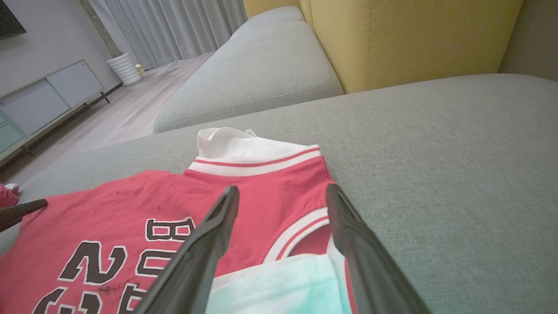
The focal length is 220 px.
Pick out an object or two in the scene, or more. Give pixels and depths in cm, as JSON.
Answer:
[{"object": "jersey", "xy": [131, 205], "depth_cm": 25.3}, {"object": "mustard-yellow sofa backrest", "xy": [414, 34], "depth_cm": 39.3}]

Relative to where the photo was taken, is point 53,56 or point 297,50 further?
point 53,56

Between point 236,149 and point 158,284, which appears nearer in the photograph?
point 158,284

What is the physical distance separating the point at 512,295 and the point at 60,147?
2630 mm

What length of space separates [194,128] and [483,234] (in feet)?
1.412

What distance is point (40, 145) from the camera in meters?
1.939

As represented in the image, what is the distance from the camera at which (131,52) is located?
3.405 m

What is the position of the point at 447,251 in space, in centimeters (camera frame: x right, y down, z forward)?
(11.8, 5.4, 14.7)

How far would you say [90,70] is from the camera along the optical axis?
226.3 cm

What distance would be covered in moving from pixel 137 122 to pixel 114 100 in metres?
1.268

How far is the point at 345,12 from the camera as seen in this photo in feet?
1.519

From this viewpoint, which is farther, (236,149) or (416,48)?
(416,48)

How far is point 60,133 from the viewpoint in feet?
6.871

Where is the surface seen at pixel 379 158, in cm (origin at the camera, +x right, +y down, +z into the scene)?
(10.4, -1.6, 22.3)

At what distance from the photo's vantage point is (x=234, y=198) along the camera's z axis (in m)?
0.101

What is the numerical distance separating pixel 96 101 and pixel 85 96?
0.506 m

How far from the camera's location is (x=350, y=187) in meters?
0.204

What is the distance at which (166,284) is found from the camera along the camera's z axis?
60 millimetres
